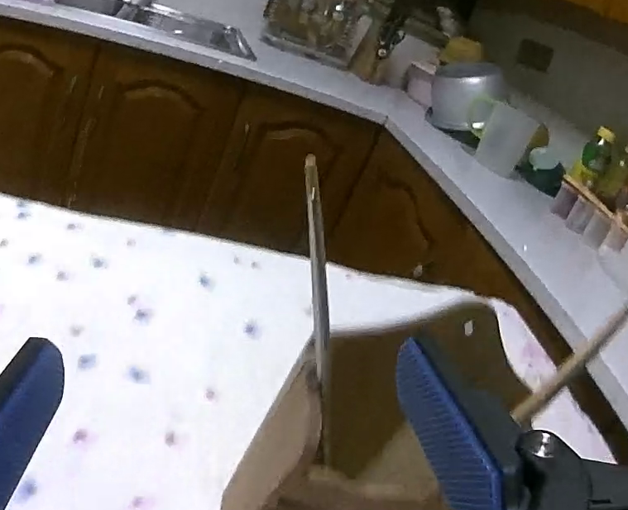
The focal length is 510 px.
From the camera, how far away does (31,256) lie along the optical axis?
38.1 cm

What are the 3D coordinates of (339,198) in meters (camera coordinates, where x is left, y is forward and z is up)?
(-0.069, 1.353, 0.148)

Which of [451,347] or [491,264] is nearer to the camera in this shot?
[451,347]

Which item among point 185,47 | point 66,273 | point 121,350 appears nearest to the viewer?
point 121,350

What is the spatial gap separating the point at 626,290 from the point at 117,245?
90.8 cm

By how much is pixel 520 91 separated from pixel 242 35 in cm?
93.0

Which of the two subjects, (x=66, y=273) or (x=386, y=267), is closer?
(x=66, y=273)

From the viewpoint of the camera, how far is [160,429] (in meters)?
0.317

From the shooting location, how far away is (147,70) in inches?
41.03

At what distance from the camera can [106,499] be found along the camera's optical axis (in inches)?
10.08

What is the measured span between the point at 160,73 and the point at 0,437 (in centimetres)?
111.1

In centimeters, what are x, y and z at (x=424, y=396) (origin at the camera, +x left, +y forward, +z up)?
(-2.4, 10.4, -3.0)

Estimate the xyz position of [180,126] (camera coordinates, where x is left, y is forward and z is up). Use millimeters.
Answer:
(308, 1139, 299)

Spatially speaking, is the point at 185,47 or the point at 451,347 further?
the point at 185,47

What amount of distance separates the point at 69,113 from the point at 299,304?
864 millimetres

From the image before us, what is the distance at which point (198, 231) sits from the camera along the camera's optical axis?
1.310 meters

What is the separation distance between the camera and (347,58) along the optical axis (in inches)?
60.62

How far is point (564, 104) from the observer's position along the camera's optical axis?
1.363m

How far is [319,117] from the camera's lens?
47.69 inches

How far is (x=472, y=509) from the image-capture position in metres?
0.079

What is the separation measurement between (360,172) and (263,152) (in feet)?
0.870

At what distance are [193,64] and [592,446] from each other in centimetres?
104.2

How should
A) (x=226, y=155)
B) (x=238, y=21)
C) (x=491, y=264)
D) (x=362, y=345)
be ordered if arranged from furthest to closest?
(x=238, y=21)
(x=226, y=155)
(x=491, y=264)
(x=362, y=345)
